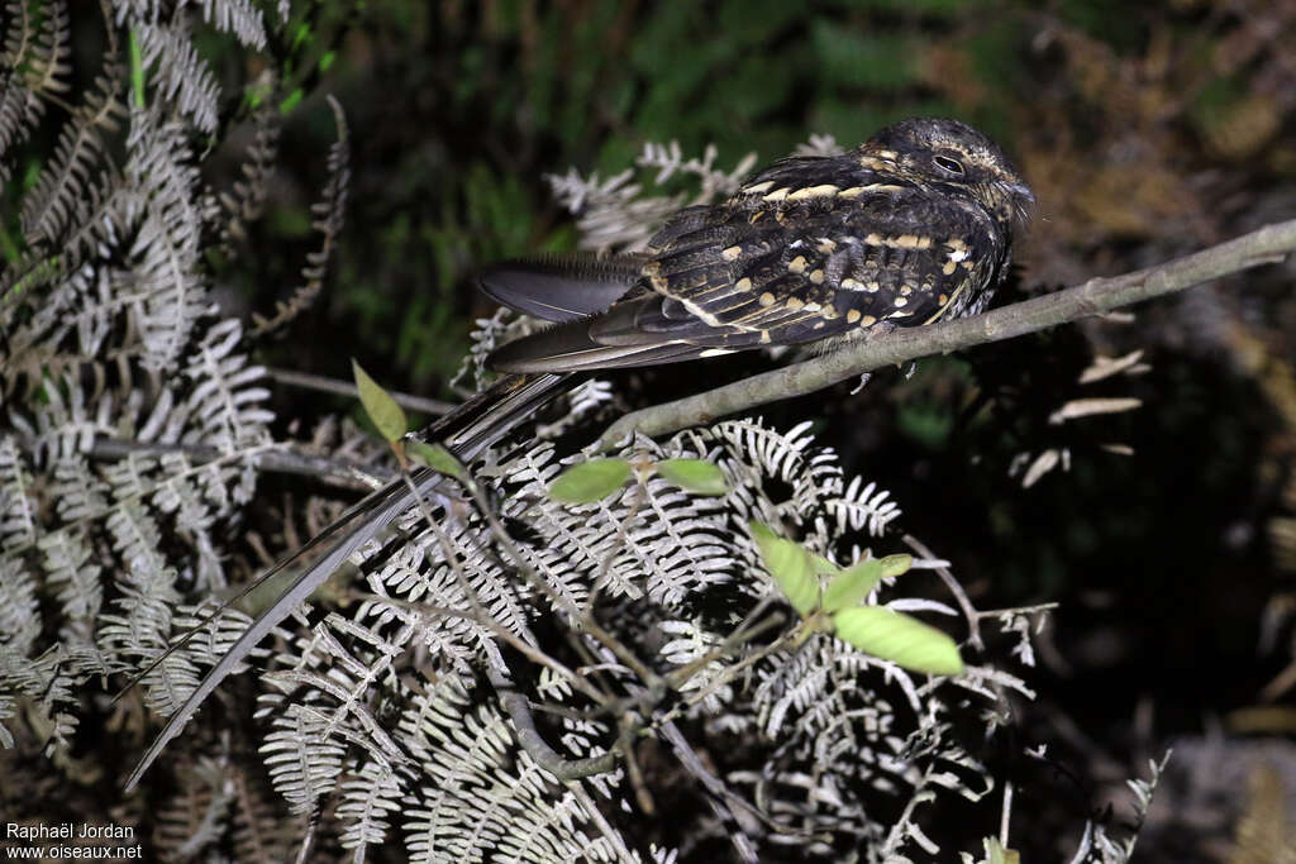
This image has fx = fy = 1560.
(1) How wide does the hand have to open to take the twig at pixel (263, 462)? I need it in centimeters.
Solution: 0.5
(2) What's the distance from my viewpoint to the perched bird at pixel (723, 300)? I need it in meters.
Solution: 0.532
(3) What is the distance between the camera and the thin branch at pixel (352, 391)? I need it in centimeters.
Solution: 56.2
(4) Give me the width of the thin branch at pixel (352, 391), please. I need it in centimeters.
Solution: 0.5
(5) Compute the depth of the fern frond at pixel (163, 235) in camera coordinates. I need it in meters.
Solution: 0.523
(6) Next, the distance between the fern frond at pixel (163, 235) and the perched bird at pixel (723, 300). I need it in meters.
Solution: 0.190
